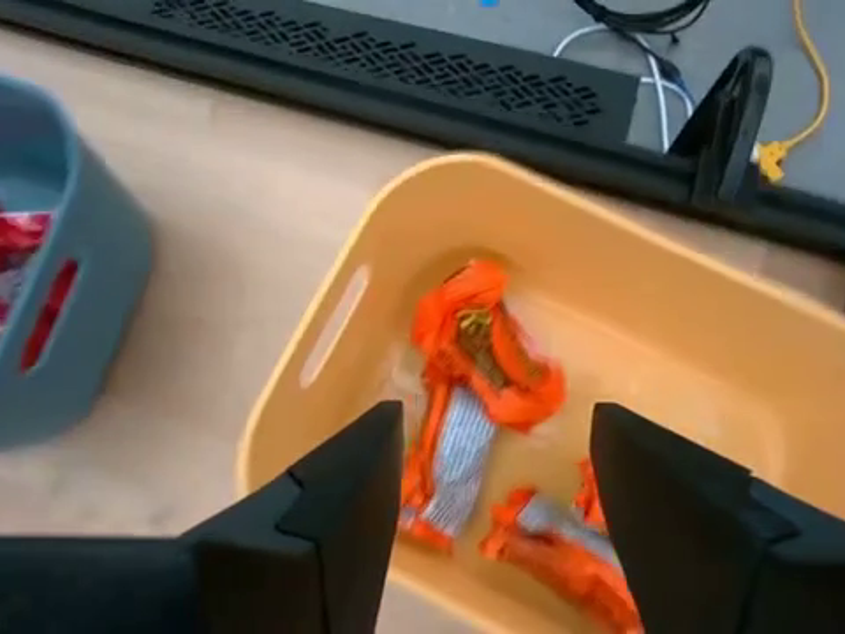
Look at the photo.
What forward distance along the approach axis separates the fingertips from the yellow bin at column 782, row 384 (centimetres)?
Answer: 10.5 cm.
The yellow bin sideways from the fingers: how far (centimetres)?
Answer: 12.2 cm to the right.
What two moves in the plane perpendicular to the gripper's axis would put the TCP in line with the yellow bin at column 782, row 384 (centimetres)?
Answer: 12.2 cm to the right, then 4.7 cm down.
